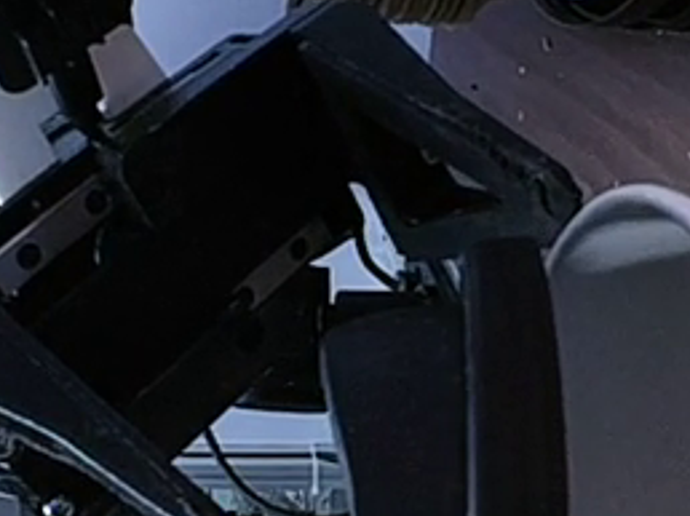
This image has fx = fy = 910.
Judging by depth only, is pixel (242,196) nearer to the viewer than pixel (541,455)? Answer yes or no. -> no
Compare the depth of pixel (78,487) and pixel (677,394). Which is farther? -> Pixel (78,487) is farther.
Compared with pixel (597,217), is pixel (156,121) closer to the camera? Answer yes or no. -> no
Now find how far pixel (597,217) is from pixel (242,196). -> They're about 107 mm apart.
